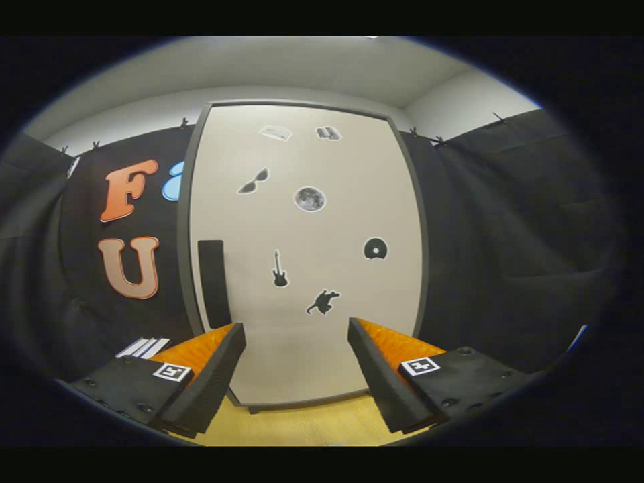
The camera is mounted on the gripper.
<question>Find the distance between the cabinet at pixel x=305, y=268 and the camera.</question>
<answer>31.3 centimetres</answer>
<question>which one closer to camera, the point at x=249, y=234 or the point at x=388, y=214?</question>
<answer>the point at x=249, y=234</answer>
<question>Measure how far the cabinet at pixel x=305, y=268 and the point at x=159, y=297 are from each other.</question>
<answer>74.1 centimetres</answer>
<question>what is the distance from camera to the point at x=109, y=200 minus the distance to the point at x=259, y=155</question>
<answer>30.3 centimetres</answer>
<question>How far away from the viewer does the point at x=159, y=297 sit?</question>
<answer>67.0 centimetres</answer>
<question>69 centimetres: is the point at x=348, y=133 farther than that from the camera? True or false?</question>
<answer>false</answer>
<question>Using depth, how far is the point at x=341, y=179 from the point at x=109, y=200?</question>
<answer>100.4 centimetres</answer>
